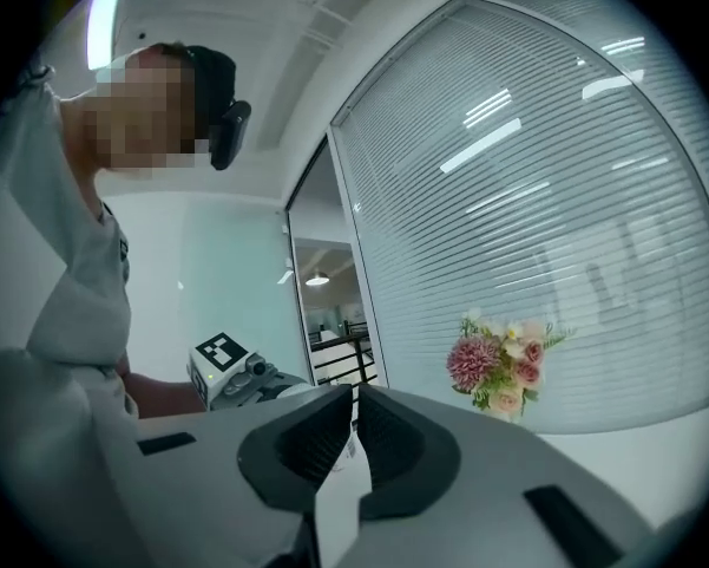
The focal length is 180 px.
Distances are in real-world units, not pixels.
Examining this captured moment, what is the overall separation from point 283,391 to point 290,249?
151.5 cm

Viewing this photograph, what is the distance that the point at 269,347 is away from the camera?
1.26 metres

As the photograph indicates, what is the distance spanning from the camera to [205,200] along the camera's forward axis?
122.9 centimetres

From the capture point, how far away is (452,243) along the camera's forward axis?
473 mm

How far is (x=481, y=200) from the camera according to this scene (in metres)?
0.40

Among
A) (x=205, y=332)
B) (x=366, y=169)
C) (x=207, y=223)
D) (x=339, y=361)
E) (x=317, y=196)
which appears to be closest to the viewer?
(x=366, y=169)

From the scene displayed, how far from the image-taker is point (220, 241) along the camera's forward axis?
1234mm

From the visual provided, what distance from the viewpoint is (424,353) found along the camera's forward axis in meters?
0.55

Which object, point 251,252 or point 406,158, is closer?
point 406,158

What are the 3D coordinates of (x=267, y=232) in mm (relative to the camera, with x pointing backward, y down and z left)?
(-1489, -471, 781)

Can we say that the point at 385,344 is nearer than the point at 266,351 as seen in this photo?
Yes

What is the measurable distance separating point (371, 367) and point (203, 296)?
1891mm

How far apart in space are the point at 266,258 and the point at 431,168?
1.37 m

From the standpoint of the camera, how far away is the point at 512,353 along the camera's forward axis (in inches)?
6.24

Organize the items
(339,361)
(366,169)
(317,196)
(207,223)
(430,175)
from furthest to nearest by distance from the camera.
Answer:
(339,361)
(317,196)
(207,223)
(366,169)
(430,175)

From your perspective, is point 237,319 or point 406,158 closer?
point 406,158

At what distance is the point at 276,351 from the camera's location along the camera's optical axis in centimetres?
128.5

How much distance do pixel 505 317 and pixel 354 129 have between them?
108.0 centimetres

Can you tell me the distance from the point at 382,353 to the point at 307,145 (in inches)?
60.47

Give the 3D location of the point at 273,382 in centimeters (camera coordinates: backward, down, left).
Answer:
(-22.0, 13.8, 11.6)

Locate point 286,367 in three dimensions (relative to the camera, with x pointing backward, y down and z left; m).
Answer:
(-1.290, 0.665, 0.550)

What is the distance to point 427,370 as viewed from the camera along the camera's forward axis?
53.1cm

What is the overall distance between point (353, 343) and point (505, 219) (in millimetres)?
1990
